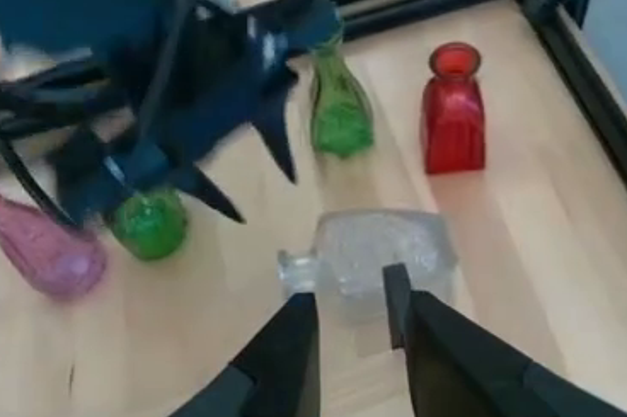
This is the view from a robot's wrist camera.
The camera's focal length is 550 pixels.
required jaw opening for the red vase at column 455, row 148 (cm) ... 4.6
the pink vase at column 57, row 257 ↔ the red vase at column 455, row 148 distance (cm) ... 34.6
